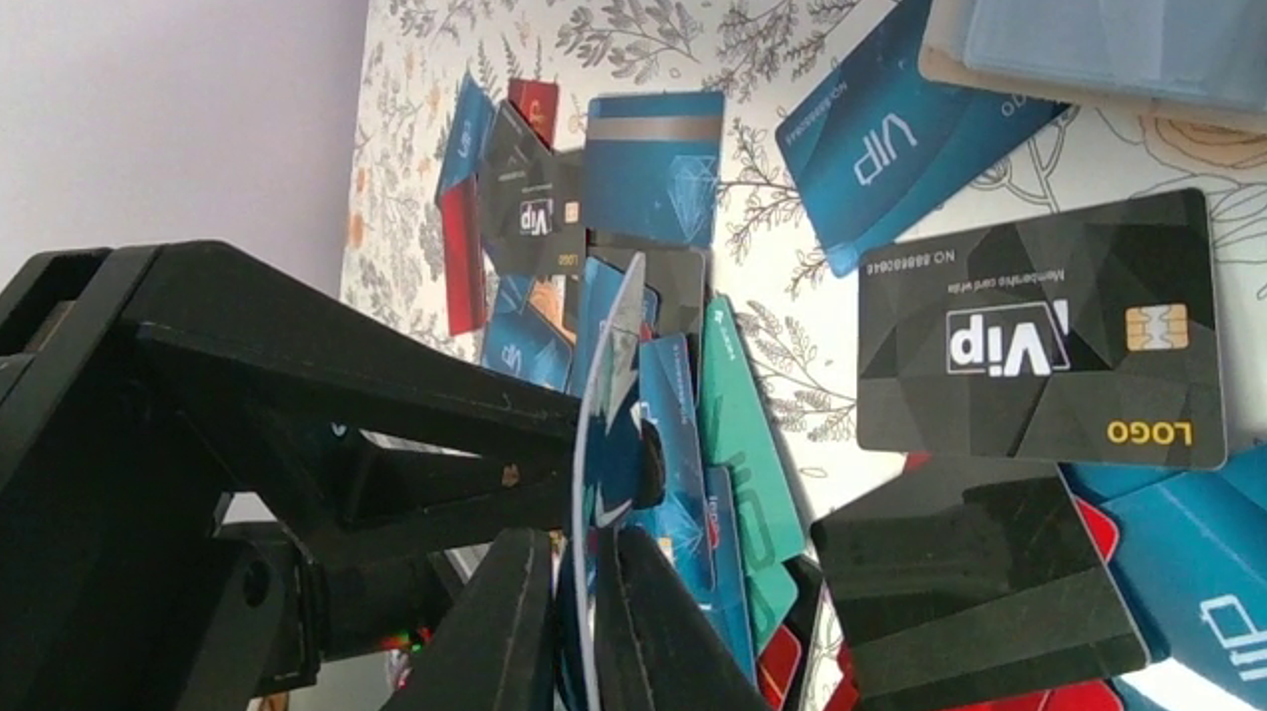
Considering only the image's vertical axis, to reach the black card near <1038, 319>, which way does the blue card near <891, 138> need to move?
[A] down
[B] up
Answer: [A] down
Which lateral direction should the black card near <1038, 319> be displaced in so that it is horizontally centred in the frame, the camera remaining stationary?
[A] right
[B] left
Answer: [B] left
Is the black card near <1038, 319> less than 30 mm wide?
[A] Yes
[B] No
Answer: [B] No
